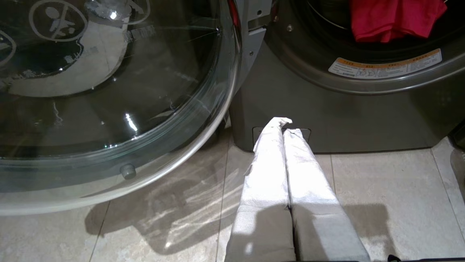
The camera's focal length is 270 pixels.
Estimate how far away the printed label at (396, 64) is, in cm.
58.5
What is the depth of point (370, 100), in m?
0.644
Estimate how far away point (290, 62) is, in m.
0.556
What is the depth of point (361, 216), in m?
0.756
